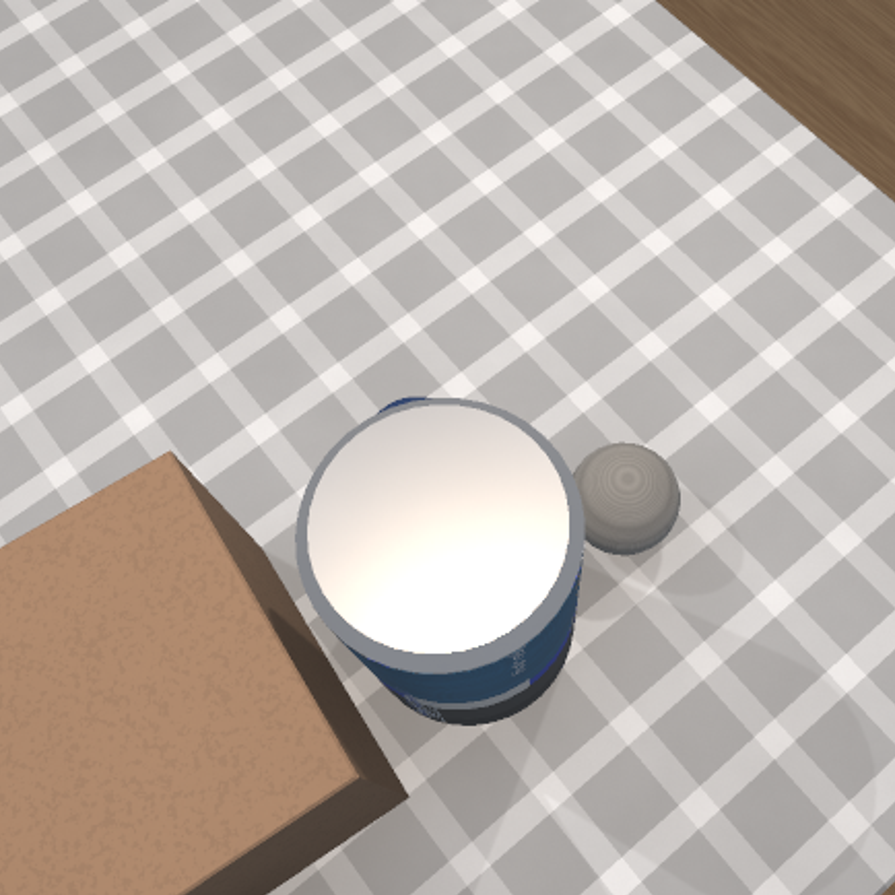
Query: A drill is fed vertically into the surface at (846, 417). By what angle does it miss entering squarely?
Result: approximately 0 deg
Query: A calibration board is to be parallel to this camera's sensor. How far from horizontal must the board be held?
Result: approximately 24 deg
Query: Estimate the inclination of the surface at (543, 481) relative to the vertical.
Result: approximately 90 deg
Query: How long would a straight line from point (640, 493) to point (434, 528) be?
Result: approximately 0.100 m
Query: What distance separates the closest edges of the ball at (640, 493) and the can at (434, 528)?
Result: approximately 0.011 m
